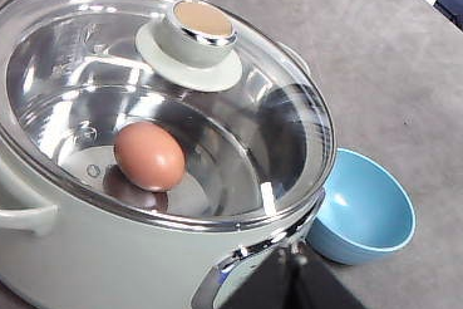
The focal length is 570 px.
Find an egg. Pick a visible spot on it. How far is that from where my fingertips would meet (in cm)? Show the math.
Where the fingertips would meet: pixel (291, 260), depth: about 13.3 cm
Egg: pixel (149, 156), depth: about 40.0 cm
Ahead = object depth - fingertip depth = 40.0 - 13.3 = 26.7 cm
Right of the fingertips: about -9.9 cm
Down from the fingertips: about -1.9 cm
Distance = sqrt(ahead^2 + right^2 + down^2) = sqrt(26.7^2 + (-9.9)^2 + (-1.9)^2) = 28.5 cm
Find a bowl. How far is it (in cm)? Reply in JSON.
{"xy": [364, 222], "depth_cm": 54.4}
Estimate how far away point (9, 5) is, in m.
0.362
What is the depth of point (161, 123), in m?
0.472
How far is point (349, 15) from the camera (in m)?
0.906
